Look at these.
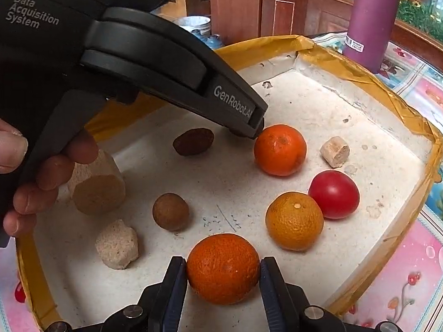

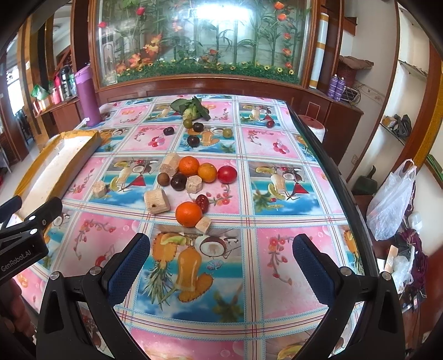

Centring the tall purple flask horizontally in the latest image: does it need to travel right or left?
right
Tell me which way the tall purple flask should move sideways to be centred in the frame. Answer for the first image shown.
left
